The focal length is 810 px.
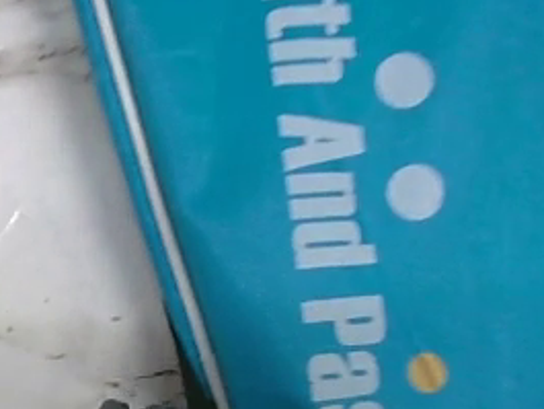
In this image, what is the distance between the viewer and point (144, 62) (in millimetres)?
171

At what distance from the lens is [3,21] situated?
188 millimetres

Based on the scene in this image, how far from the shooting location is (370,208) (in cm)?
17.4

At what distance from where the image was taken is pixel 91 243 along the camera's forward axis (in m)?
0.188

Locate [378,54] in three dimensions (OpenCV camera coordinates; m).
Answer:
(0.022, -0.031, 0.181)

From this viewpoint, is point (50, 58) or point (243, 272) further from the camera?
point (50, 58)

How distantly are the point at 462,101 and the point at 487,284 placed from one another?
0.129 ft

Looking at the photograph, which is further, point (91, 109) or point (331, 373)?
point (91, 109)

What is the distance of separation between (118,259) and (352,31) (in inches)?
2.86

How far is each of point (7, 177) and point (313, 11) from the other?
0.077 metres

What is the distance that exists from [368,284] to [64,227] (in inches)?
2.81

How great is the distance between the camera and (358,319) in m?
0.169

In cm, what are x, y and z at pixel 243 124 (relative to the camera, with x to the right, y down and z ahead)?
(-0.6, -1.6, 17.2)

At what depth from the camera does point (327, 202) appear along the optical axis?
172mm

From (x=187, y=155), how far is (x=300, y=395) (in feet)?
0.180

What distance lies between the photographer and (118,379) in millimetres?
186

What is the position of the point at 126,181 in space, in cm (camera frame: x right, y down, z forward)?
(-3.5, -0.5, 19.2)

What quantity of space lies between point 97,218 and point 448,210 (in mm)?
79

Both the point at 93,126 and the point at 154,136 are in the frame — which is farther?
the point at 93,126

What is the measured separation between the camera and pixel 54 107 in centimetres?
18.9

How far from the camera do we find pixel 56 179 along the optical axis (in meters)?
0.187
